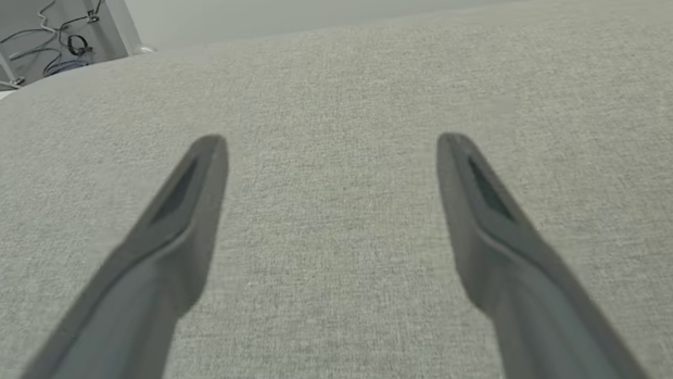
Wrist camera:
What's the camera's distance to the spot at (x=338, y=277)? Answer: approximately 240 millimeters
Report the depth value at the spot at (x=588, y=52). Answer: approximately 335 millimeters
Give me the depth of the spot at (x=581, y=34). Answer: approximately 359 millimeters
How far back from the spot at (x=632, y=215) is the spot at (x=1, y=74) along the optical axis? Answer: approximately 1176 millimeters
The spot at (x=237, y=219) and the spot at (x=337, y=93): how much farther off is the second one? Answer: approximately 71 millimeters
